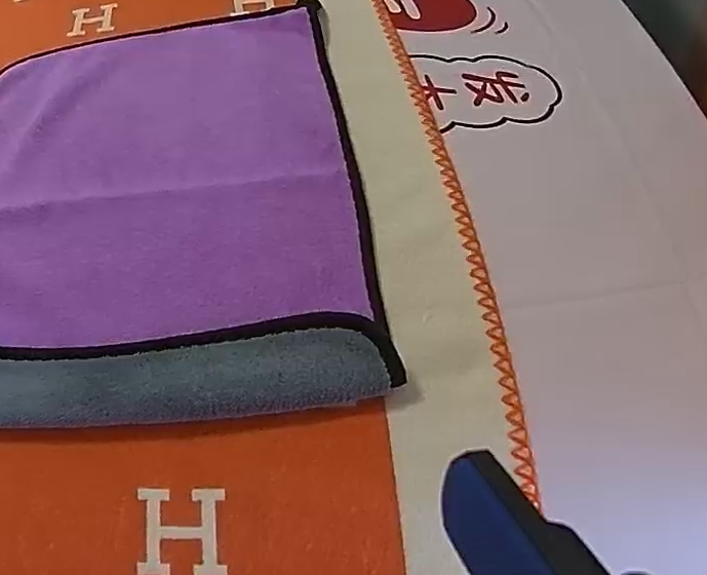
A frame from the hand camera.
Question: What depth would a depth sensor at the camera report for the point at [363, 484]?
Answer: 12.0 inches

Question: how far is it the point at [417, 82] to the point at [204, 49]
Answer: 6.7 inches

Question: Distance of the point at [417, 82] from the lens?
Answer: 18.0 inches

